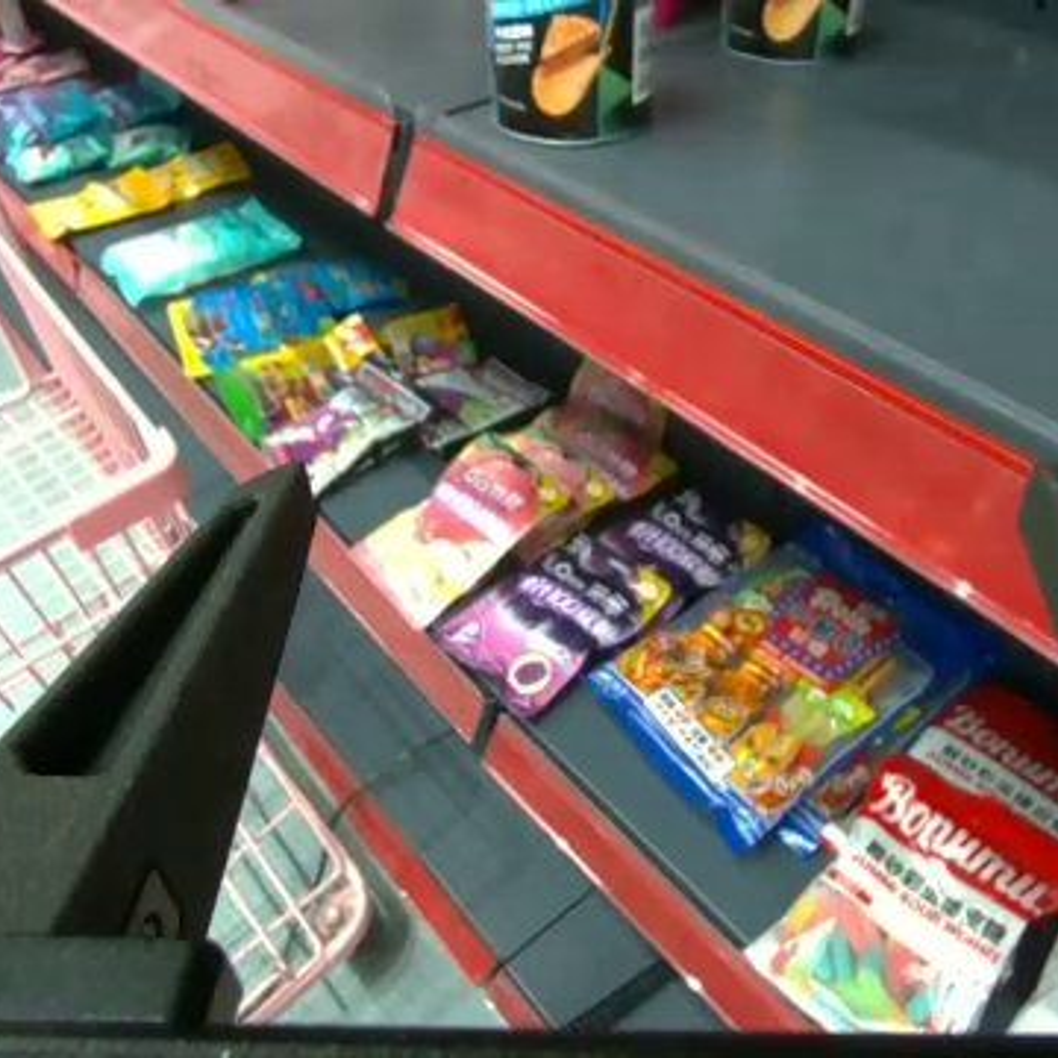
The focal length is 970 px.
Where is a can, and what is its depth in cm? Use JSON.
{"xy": [568, 45], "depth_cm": 34.6}
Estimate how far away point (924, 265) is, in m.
0.311
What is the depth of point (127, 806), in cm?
7.8
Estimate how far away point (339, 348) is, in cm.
100.7
